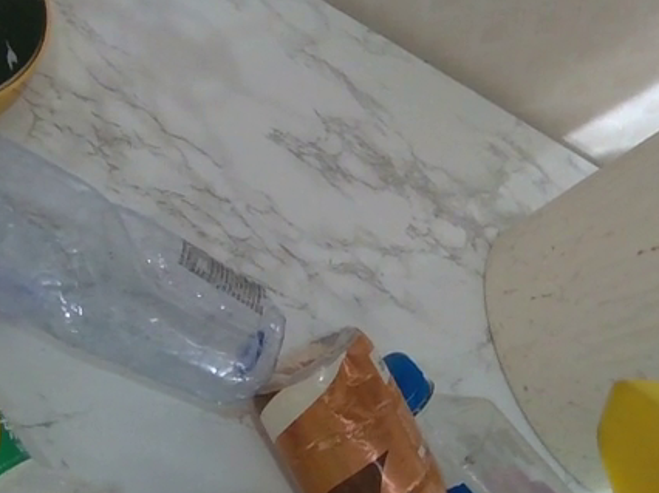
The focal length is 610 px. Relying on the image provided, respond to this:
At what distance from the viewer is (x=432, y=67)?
0.553 meters

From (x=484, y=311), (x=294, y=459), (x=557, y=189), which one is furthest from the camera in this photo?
(x=557, y=189)

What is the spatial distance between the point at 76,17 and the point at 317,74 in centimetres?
17.5

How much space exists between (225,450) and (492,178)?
0.358m

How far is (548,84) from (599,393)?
1.130ft

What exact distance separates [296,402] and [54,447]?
9.1 cm

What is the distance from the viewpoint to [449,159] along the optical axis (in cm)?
49.6

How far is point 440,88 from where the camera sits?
54.3 centimetres

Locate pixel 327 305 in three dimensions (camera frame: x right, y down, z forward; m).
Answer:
(-0.002, 0.032, 0.339)

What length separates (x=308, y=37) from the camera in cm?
44.6

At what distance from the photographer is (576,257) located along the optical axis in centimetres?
38.7

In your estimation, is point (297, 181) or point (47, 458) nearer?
point (47, 458)

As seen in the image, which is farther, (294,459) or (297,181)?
(297,181)

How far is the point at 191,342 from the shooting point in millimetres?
226

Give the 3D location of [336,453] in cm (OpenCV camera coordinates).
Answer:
(0.2, 7.9, 23.7)

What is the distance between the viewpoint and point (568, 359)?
380mm

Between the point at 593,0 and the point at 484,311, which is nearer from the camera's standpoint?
the point at 484,311

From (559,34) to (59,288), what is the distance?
50.1 centimetres

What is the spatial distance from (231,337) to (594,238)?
25.1cm

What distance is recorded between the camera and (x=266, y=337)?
0.243m

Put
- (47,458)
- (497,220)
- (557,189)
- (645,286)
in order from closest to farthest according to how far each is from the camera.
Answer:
(47,458) → (645,286) → (497,220) → (557,189)

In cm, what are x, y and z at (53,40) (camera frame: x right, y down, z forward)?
(-14.1, -10.5, 29.6)

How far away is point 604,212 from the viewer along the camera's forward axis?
0.383 metres
